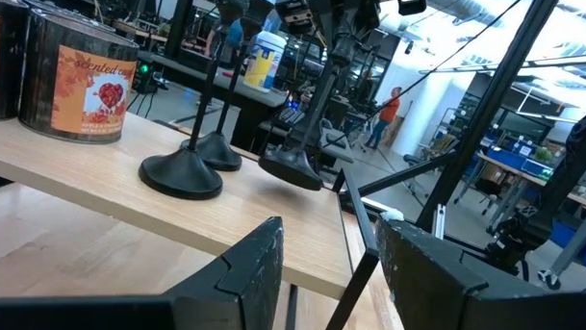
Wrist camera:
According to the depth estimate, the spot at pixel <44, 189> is 21.0 centimeters from the camera.
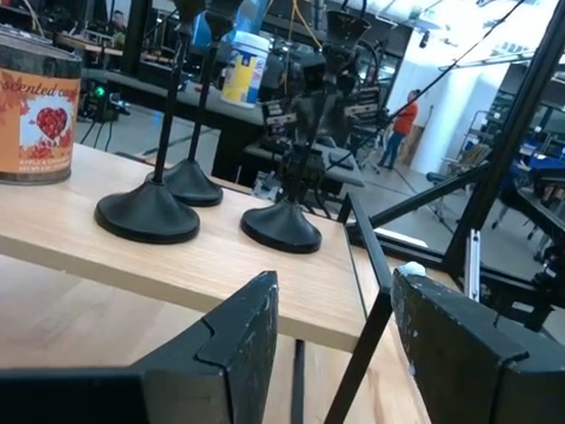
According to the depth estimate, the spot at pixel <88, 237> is 23.2 centimeters from the camera.
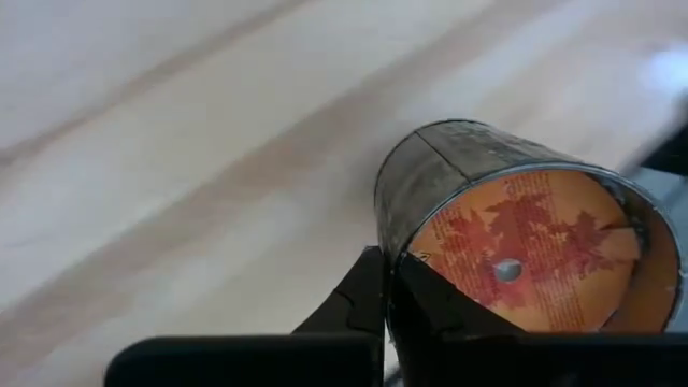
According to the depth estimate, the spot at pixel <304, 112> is 16.1 centimeters from the camera.
